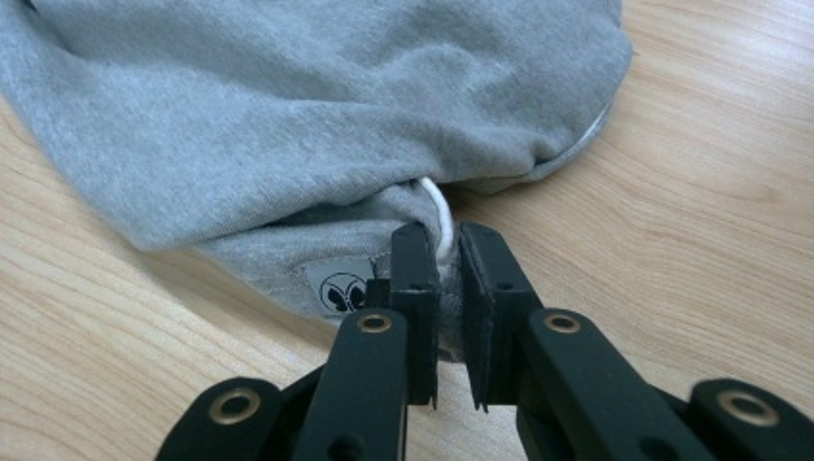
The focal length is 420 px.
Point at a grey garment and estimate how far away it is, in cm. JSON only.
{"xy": [388, 85], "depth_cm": 13.2}
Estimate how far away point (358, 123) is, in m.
0.108
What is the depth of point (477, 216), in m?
0.167
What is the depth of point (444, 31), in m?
0.143
